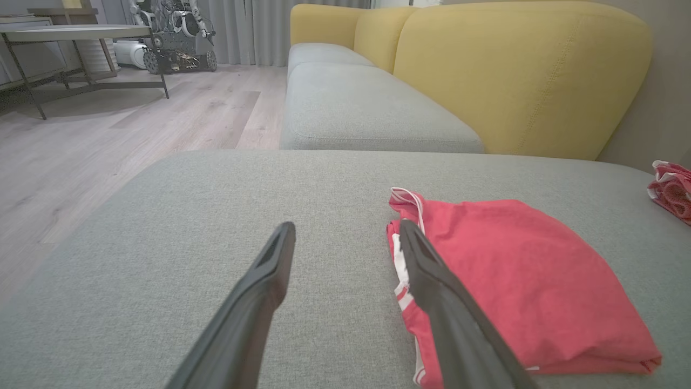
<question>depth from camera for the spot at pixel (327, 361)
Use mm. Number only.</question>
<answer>195</answer>
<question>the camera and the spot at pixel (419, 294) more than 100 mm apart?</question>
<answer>nope</answer>
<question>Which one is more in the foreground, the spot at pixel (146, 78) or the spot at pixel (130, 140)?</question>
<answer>spot at pixel (130, 140)</answer>
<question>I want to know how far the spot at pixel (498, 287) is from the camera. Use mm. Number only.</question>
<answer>217</answer>
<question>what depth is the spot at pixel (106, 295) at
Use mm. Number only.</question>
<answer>222</answer>
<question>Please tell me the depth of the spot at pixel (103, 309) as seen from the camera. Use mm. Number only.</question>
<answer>212</answer>
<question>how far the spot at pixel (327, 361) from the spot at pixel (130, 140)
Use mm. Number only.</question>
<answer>1607</answer>
